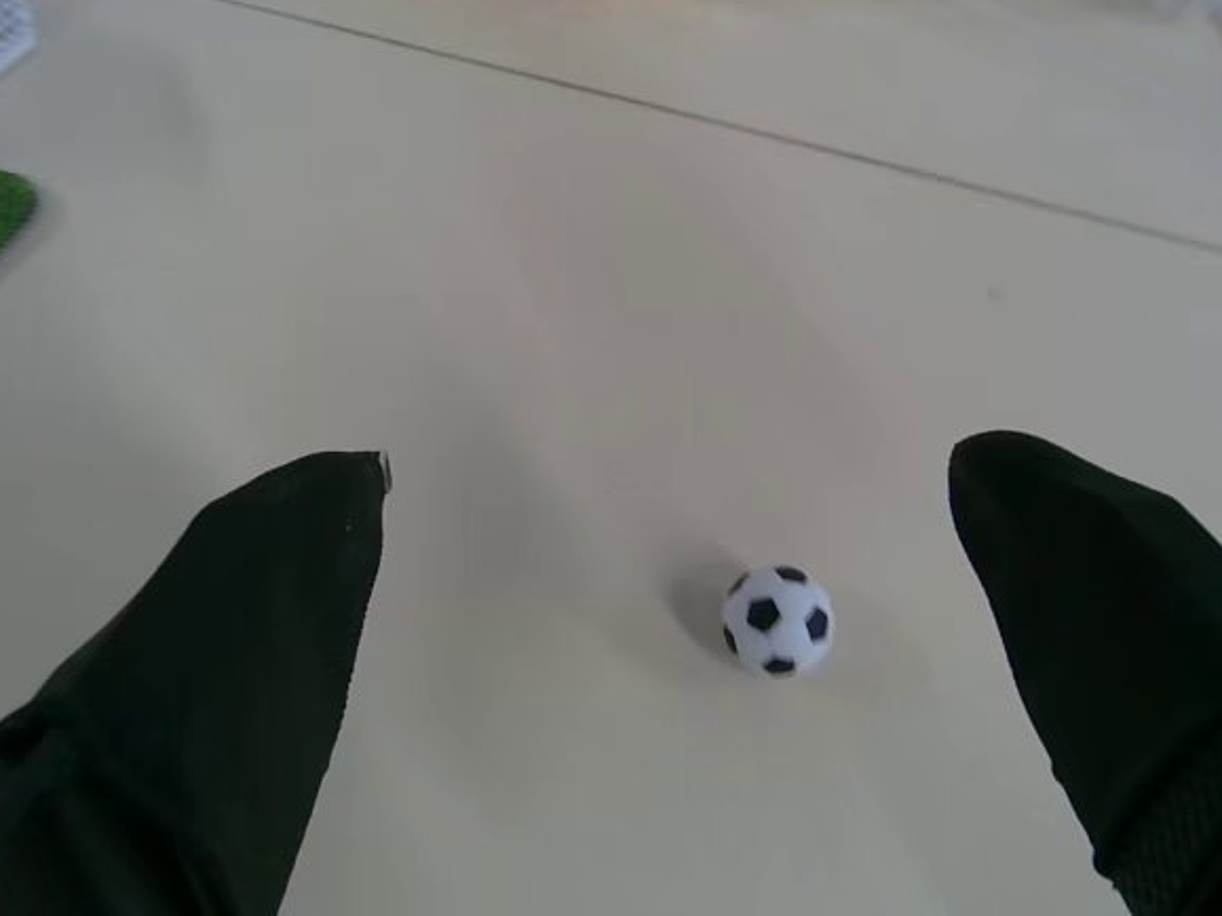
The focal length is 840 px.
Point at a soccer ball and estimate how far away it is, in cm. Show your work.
Pixel: (779, 621)
Opposite edges: (722, 620), (834, 620)
Size in the image = 834 − 722 = 112 px
Physical size ≈ 2.2 cm
Distance from the camera = focal length × physical size / size in the image = 840 × 2.2 / 112 = 16.5 cm
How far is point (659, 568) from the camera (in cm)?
18.1
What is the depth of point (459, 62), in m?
0.307
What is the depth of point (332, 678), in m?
0.084
